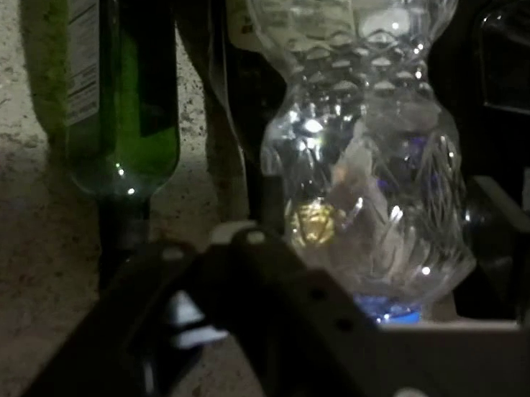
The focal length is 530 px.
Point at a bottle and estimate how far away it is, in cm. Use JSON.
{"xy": [120, 119], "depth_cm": 32.2}
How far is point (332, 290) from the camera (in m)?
0.097
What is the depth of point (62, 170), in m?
0.363
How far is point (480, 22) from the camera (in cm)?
51.4
